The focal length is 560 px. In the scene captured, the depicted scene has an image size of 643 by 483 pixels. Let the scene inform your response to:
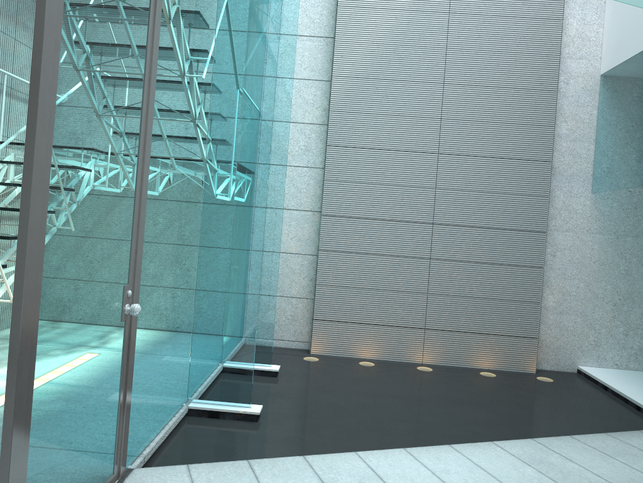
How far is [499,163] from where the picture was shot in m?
4.90

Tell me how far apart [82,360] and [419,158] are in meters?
3.64

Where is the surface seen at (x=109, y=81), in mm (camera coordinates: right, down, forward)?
(-728, -483, 1912)

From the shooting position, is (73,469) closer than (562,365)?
Yes

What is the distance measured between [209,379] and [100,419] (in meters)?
1.23

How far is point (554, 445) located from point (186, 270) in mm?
2222

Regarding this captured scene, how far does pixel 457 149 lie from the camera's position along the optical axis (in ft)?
16.2

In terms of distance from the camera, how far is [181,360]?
309 cm

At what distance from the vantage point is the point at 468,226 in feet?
16.1

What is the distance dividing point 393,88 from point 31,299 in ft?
13.1

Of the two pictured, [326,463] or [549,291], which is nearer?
[326,463]

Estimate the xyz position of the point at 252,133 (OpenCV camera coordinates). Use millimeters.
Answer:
(-403, -522, 3264)

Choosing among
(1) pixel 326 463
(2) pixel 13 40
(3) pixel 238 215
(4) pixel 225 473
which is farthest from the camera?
(2) pixel 13 40

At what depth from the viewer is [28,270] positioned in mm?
1483

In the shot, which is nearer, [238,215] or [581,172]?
[238,215]

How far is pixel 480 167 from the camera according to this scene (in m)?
4.91

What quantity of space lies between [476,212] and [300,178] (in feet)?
5.28

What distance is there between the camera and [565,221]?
507cm

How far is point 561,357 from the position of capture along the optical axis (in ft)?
16.6

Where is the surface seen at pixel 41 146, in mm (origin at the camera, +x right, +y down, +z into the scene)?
(-754, -203, 1500)

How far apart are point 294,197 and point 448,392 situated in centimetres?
216

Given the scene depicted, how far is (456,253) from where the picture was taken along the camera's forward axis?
4.92 metres

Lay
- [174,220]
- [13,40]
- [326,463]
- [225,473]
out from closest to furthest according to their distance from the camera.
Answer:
[225,473] < [326,463] < [174,220] < [13,40]
